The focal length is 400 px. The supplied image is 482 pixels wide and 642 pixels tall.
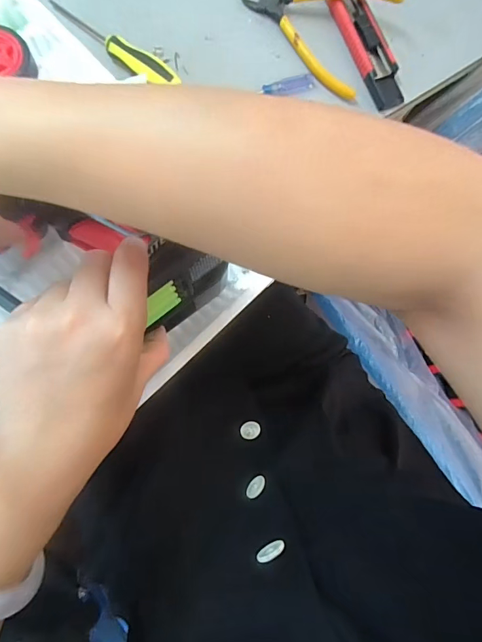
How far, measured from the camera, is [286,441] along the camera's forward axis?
1.051 feet

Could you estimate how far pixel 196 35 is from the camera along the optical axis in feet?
1.291

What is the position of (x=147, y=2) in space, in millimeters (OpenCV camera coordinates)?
(-95, -322, 396)

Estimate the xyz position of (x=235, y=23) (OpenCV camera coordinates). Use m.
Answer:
(-0.006, -0.300, 0.397)

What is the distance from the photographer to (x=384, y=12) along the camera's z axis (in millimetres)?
415

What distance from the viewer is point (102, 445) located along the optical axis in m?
0.208

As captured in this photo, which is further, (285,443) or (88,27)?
(88,27)

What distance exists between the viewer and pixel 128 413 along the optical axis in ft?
0.718

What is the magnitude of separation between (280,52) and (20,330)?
0.372 metres

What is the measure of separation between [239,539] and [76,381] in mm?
152

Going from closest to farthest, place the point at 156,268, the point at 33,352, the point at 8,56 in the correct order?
1. the point at 33,352
2. the point at 156,268
3. the point at 8,56

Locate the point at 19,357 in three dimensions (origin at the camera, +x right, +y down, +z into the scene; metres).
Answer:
(-0.106, 0.018, 0.189)

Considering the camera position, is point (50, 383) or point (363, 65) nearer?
point (50, 383)

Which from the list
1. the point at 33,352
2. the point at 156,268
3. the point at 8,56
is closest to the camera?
the point at 33,352

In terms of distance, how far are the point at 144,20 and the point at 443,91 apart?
0.355 m

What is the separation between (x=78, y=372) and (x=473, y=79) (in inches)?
21.18

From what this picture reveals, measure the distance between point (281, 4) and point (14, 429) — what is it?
17.84 inches

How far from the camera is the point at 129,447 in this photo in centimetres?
36.9

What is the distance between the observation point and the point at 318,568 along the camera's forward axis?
20.2 centimetres

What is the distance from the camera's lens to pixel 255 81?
390mm

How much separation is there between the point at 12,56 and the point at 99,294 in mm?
254

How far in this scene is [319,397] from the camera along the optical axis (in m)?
0.341

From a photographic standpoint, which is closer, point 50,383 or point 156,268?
point 50,383
